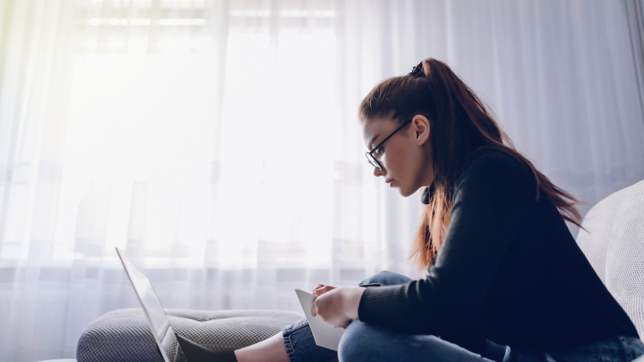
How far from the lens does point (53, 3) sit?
6.97 ft

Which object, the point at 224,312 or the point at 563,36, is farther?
the point at 563,36

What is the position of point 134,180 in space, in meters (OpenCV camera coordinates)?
(-0.86, 0.00, 1.99)

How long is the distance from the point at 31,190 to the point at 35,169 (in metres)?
0.10

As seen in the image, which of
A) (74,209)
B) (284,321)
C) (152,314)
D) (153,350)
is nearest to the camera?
(152,314)

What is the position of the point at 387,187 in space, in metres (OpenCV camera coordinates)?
(0.30, 0.03, 1.99)

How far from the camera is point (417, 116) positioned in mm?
820

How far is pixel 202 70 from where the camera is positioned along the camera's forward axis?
6.84ft

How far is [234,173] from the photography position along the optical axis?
200 centimetres

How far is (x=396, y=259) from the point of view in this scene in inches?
77.3

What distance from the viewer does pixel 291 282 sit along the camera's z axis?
1.94 m

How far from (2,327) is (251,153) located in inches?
51.4

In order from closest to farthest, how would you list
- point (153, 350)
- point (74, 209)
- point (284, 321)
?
point (153, 350) < point (284, 321) < point (74, 209)

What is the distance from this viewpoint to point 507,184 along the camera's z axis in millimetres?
661

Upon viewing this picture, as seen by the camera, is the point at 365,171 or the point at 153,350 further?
the point at 365,171

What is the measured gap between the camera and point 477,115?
82 centimetres

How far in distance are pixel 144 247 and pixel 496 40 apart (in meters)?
1.92

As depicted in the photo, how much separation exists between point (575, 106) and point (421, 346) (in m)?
1.88

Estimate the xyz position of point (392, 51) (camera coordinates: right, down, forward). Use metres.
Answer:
(0.34, -0.63, 2.11)

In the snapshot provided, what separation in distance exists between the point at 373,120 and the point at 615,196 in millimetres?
813

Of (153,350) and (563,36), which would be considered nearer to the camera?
(153,350)

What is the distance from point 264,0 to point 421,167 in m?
1.61

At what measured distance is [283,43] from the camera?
2.11 m
